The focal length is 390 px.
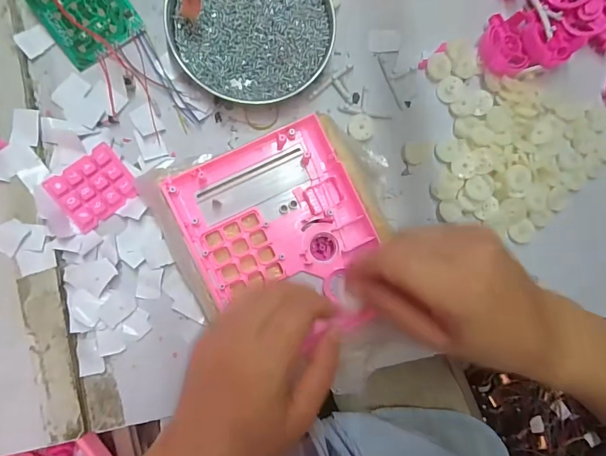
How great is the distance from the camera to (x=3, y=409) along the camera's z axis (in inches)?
12.02

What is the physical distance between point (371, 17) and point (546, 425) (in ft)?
2.393

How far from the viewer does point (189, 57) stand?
0.329 m

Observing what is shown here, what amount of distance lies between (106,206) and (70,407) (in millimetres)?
161

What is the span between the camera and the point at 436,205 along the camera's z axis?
1.168 ft

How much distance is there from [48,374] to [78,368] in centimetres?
2.1

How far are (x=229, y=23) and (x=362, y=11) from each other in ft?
0.400

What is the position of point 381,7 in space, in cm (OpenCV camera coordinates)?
(7.2, -20.2, 36.4)

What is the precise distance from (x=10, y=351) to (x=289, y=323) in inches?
9.58

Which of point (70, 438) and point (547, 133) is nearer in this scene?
point (70, 438)

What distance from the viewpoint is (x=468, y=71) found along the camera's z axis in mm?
364

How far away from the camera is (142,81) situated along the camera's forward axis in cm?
33.5

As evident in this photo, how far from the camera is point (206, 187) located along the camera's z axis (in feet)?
1.011

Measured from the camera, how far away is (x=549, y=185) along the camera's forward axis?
36.7 centimetres

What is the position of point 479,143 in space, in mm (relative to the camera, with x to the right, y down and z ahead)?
(159, -76, 358)

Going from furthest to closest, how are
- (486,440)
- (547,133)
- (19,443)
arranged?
(486,440), (547,133), (19,443)

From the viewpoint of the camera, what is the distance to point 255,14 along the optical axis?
13.21 inches

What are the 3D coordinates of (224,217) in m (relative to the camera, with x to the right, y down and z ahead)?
(-0.061, -0.008, 0.307)

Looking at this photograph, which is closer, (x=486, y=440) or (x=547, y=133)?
(x=547, y=133)

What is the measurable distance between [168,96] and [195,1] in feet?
0.253

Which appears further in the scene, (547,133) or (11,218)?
(547,133)

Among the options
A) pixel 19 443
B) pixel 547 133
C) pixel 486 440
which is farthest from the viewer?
pixel 486 440

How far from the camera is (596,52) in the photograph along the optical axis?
0.387m
